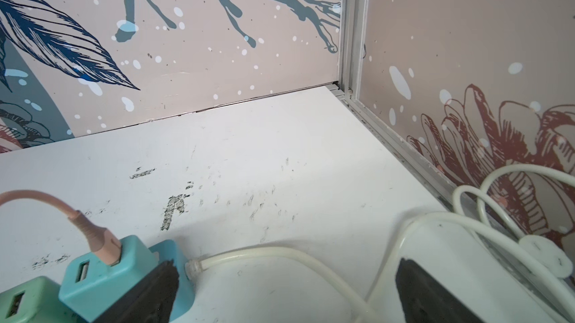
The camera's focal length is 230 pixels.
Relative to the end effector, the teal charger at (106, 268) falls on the left.
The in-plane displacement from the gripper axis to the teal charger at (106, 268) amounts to 110 mm left and 36 mm down.
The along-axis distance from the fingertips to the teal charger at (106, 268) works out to 26 mm.
